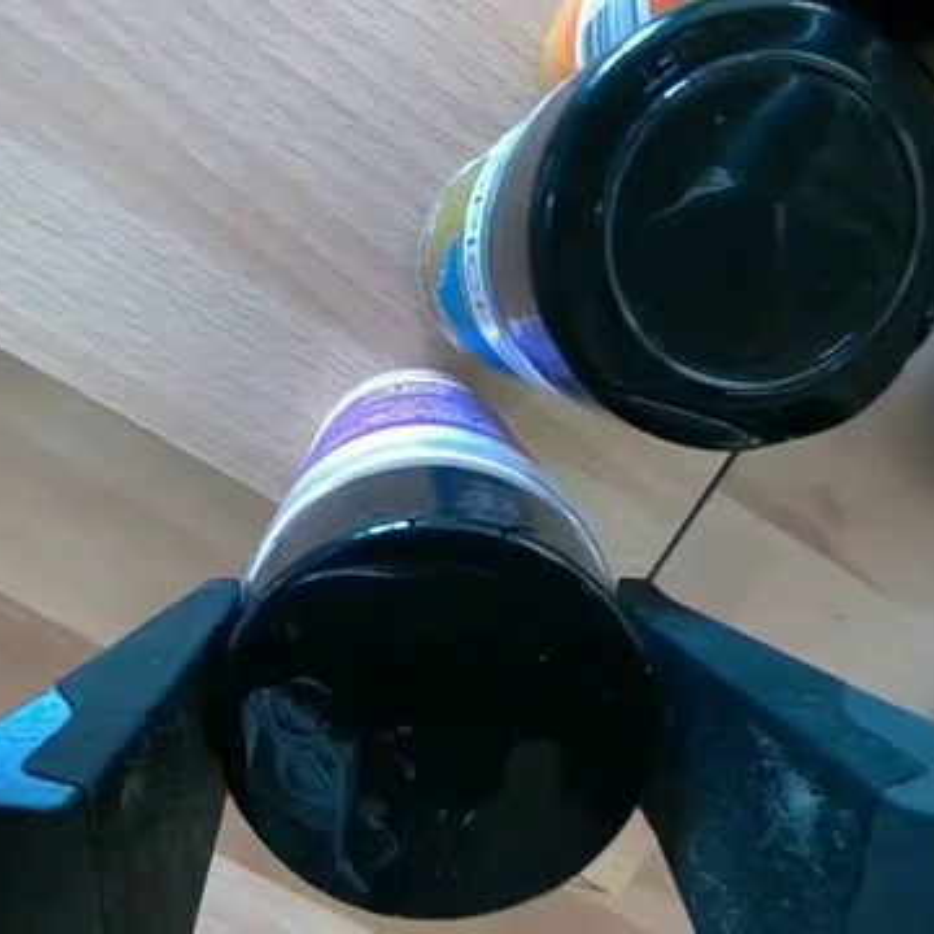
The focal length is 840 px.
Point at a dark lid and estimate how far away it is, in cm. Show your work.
Location: (439, 722)
Edge pixels: (236, 795), (633, 643)
Span in pixels = sqrt((633 - 236)**2 + (795 - 643)**2) = 425 px
Physical span ~ 4.2 cm
Depth = focal length * physical span / span in pixels = 840 * 4.2 / 425 = 8.3 cm
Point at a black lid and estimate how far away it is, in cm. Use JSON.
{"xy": [751, 216], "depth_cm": 7.9}
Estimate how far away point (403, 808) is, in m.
0.083
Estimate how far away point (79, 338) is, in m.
0.182
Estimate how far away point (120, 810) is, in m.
0.063
